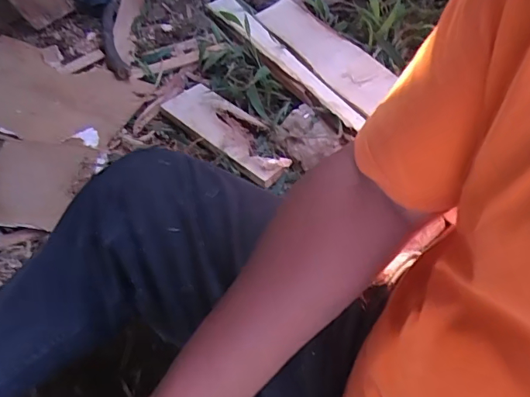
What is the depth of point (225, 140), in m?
0.837
